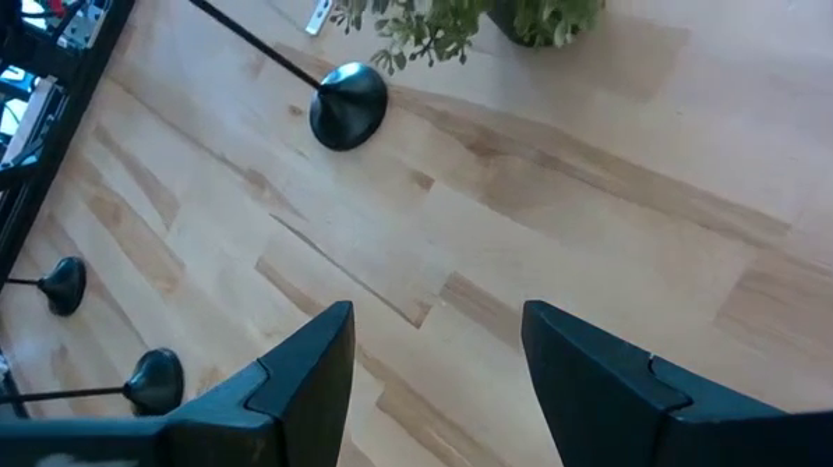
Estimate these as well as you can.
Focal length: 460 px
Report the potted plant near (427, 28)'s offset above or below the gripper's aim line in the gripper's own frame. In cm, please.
up: 7.4 cm
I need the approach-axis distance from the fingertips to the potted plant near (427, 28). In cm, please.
~10.0 cm
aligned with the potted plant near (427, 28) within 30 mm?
nope
